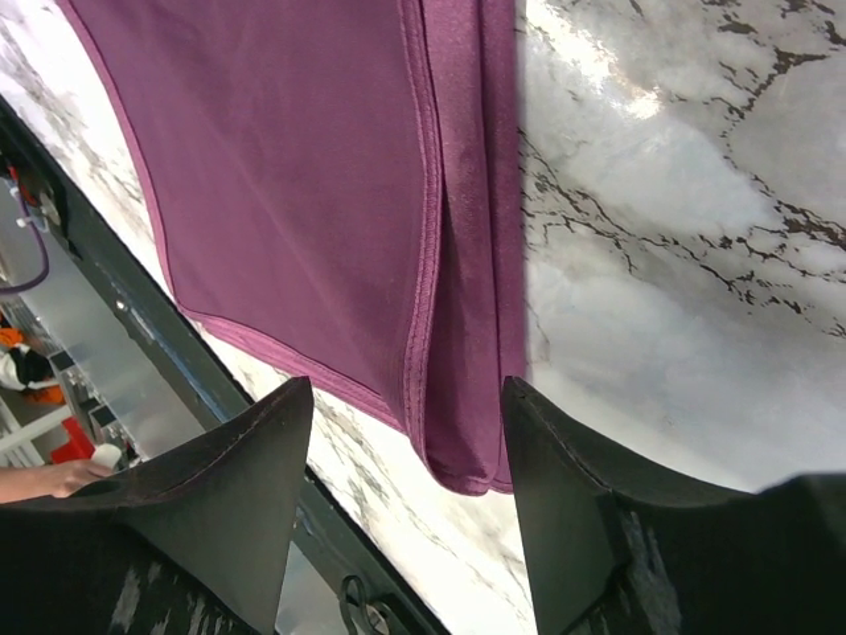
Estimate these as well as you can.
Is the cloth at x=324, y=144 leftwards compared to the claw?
yes
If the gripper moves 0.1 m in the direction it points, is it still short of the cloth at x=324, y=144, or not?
no
